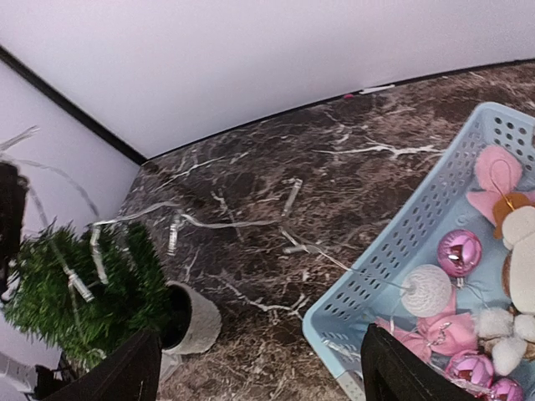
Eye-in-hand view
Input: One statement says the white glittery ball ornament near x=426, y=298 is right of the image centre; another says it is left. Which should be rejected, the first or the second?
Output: The second
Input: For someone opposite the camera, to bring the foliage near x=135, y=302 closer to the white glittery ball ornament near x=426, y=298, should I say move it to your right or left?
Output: Left
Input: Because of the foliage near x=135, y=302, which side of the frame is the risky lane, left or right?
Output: Left
